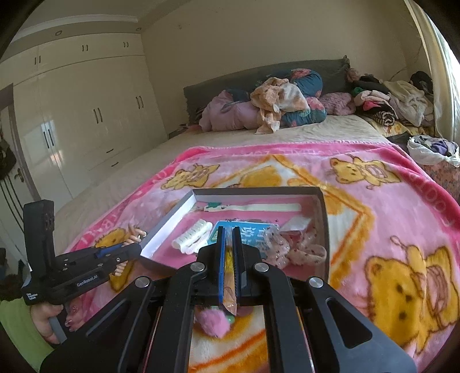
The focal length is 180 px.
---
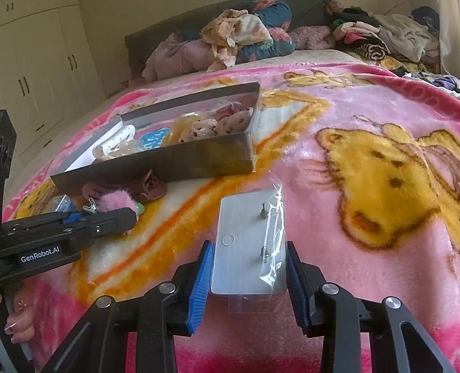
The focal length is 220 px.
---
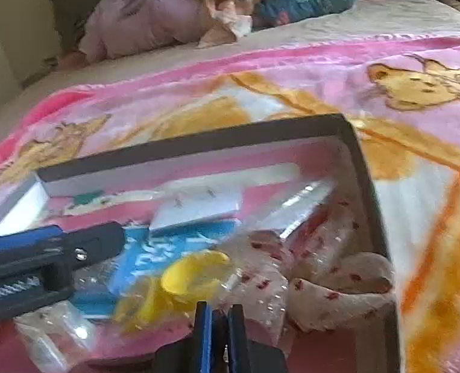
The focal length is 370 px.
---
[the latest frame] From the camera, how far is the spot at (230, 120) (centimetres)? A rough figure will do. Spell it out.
forty-one centimetres

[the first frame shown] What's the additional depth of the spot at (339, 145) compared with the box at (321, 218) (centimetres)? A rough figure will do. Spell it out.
thirty-two centimetres

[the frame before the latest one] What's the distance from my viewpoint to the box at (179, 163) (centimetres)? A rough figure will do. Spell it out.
nineteen centimetres

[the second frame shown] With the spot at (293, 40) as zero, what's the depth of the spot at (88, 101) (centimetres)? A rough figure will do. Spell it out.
ninety-six centimetres

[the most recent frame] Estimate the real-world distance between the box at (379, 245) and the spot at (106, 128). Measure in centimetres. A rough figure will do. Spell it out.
forty-five centimetres

